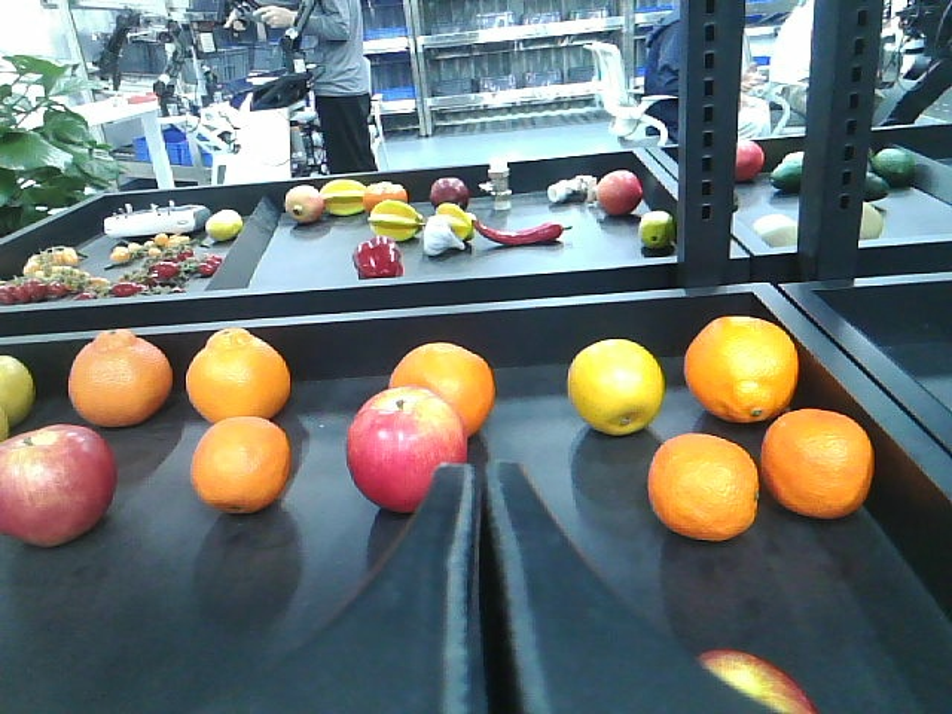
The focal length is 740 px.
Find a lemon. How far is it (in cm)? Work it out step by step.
Pixel: (616, 378)
Endpoints: (567, 387), (664, 387)
Size in pixels = 664 - 567 = 97 px
Real size ≈ 8.2 cm
Depth = focal length * real size / size in pixels = 740 * 8.2 / 97 = 62.6 cm
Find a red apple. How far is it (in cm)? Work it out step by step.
Pixel: (405, 432)
Endpoints: (357, 486), (446, 403)
Size in pixels = sqrt((446 - 357)^2 + (486 - 403)^2) = 122 px
Real size ≈ 9.2 cm
Depth = focal length * real size / size in pixels = 740 * 9.2 / 122 = 55.8 cm
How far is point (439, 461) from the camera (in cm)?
55.3
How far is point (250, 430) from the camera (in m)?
0.592
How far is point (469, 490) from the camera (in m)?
0.106
